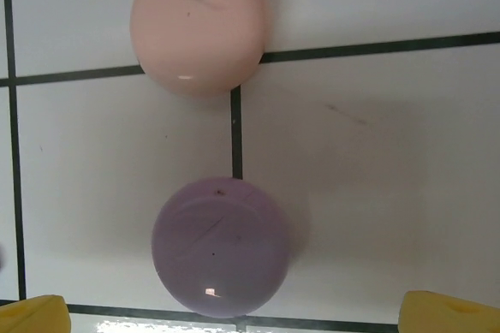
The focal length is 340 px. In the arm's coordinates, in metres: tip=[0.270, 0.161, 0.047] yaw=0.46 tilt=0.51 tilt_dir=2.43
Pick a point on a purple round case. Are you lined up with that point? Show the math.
Purple round case: at (219, 247)
Going straight down, the gripper lands at: (245, 289)
Error right in the picture: about -0.009 m
Error up in the picture: about 0.014 m
Picture right, in the arm's axes = (cos(yaw), sin(yaw)) = (cos(0.46), sin(0.46)) = (0.896, 0.444)
Picture up, in the arm's axes = (-sin(yaw), cos(yaw)) = (-0.444, 0.896)
Move = error right * picture right + error up * picture up = -0.009 * (0.896, 0.444) + 0.014 * (-0.444, 0.896) = (-0.014, 0.009) m
Target = tip + move = (0.270, 0.161) + (-0.014, 0.009) = (0.256, 0.170) m
Length of the move = sqrt((-0.014)^2 + 0.009^2) = 0.017 m
Lined up (within 0.02 m)? 0.017 < 0.02, so yes
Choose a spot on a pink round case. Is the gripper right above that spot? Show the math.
Pink round case: at (198, 33)
Going straight down, the gripper lands at: (245, 289)
Error right in the picture: about -0.013 m
Error up in the picture: about 0.084 m
Picture right, in the arm's axes = (cos(yaw), sin(yaw)) = (cos(0.46), sin(0.46)) = (0.896, 0.444)
Picture up, in the arm's axes = (-sin(yaw), cos(yaw)) = (-0.444, 0.896)
Move = error right * picture right + error up * picture up = -0.013 * (0.896, 0.444) + 0.084 * (-0.444, 0.896) = (-0.049, 0.069) m
Target = tip + move = (0.270, 0.161) + (-0.049, 0.069) = (0.221, 0.230) m
Length of the move = sqrt((-0.049)^2 + 0.069^2) = 0.085 m
Lined up (within 0.02 m)? 0.085 >= 0.02, so no
